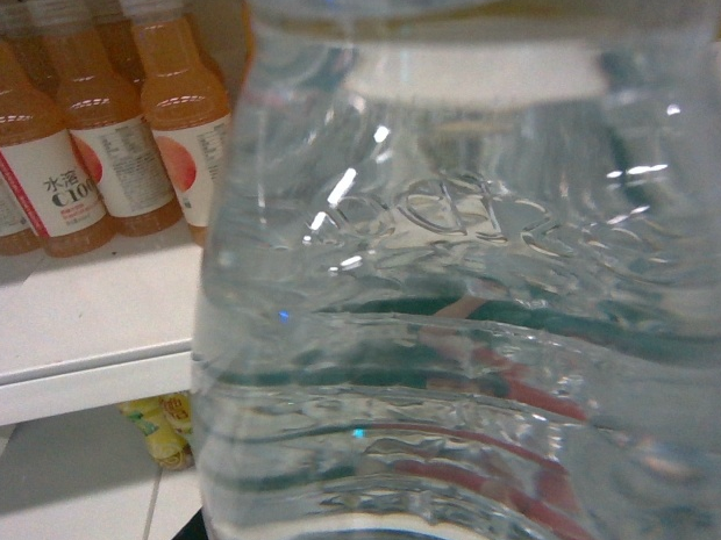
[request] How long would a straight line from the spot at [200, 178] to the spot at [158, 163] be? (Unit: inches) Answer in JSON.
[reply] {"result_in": 4}
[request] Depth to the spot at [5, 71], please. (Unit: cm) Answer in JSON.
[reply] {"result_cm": 36}
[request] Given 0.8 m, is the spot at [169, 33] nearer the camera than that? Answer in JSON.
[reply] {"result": true}
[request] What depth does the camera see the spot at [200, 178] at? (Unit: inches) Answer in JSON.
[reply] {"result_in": 14}
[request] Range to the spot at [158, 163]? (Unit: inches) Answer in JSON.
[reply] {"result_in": 17}
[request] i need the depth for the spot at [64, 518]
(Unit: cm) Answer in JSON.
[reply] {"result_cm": 55}
